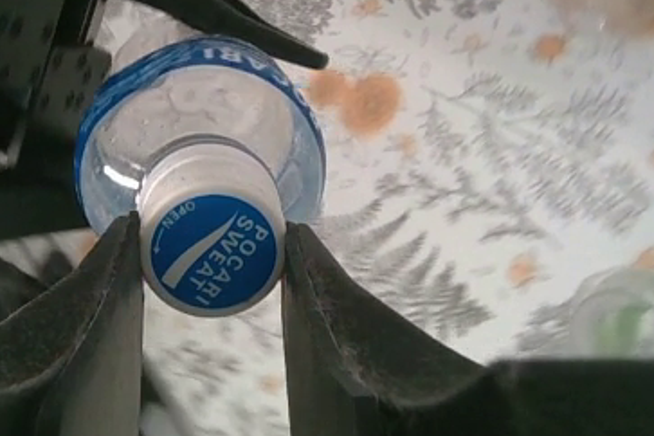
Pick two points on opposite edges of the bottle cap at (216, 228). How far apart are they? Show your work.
Actual size ~ 2.7 cm
Endpoints: (141, 235), (285, 223)
Apparent size = sqrt((285 - 141)**2 + (235 - 223)**2) = 144 px
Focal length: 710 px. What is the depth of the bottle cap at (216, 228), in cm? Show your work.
Depth = focal length * actual size / apparent size = 710 * 2.7 / 144 = 13.3 cm
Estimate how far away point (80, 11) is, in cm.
24.7
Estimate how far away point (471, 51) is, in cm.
45.0
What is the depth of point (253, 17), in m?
0.240
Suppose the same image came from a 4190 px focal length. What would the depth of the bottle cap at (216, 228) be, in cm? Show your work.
Depth = focal length * actual size / apparent size = 4190 * 2.7 / 144 = 78.6 cm
